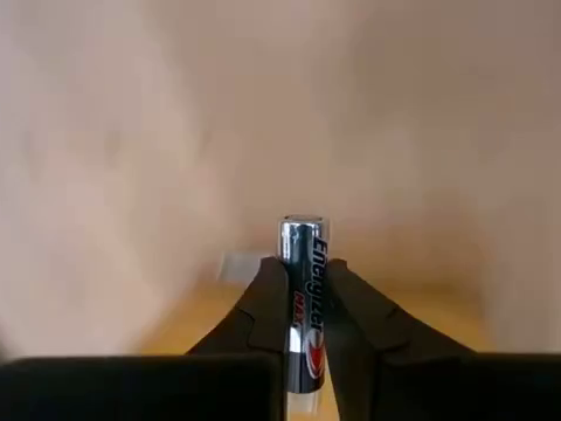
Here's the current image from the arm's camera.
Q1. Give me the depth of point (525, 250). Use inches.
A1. 6.7 inches.

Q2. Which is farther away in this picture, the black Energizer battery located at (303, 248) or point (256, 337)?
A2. The black Energizer battery located at (303, 248).

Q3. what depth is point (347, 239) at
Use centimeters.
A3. 19.2 centimeters.

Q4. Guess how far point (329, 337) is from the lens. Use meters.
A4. 0.086 meters.

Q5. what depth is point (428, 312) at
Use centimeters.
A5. 19.3 centimeters.

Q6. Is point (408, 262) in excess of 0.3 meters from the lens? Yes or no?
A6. No.

